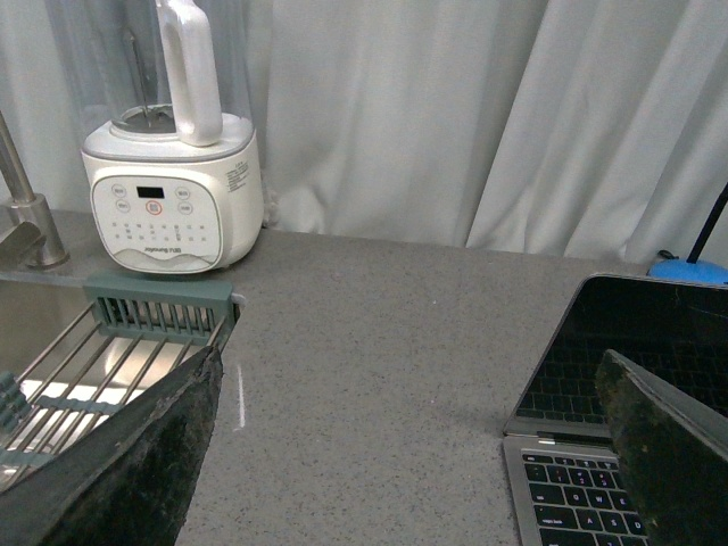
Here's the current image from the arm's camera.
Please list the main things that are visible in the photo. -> Blender, laptop, sink, drying rack, curtain, countertop
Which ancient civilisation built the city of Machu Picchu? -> The Inca civilisation
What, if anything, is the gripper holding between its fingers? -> The gripper is not holding anything between its fingers.
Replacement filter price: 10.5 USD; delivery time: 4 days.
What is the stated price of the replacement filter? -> The replacement filter is priced at 10.5 USD.
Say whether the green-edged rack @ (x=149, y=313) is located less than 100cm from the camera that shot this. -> yep
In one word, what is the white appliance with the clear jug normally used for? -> Blending
